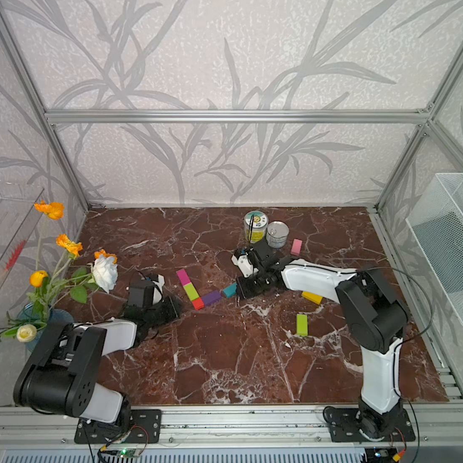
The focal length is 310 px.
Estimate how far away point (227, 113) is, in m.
0.967
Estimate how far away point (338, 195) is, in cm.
125.5
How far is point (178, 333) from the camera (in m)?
0.907
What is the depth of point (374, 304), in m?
0.561
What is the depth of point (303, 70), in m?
0.878
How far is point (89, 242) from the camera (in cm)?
112.1
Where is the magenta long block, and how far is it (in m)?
(184, 277), 1.006 m
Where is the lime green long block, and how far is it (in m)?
(193, 294), 0.973 m
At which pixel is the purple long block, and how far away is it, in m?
(215, 296), 0.975 m
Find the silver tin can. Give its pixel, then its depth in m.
(277, 233), 1.075 m
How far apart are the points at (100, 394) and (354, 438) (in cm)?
59.3
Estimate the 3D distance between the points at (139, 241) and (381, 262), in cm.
85.5
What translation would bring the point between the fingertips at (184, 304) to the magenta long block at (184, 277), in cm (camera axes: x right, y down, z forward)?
-0.7, -7.4, 6.3
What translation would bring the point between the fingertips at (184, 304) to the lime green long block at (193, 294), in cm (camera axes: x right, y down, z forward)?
2.7, -2.6, 3.0
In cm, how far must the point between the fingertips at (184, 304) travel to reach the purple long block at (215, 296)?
10.3
